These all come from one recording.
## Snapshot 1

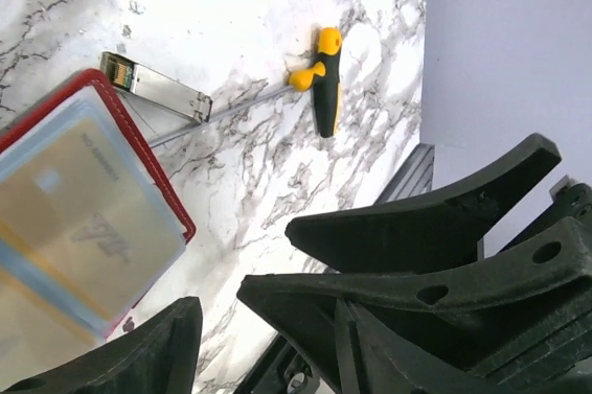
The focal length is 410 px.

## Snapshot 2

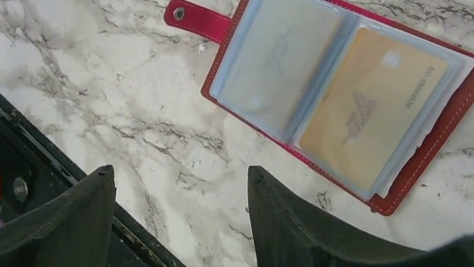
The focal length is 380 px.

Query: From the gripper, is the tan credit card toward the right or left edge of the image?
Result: Right.
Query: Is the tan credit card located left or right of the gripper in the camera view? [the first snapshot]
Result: Left.
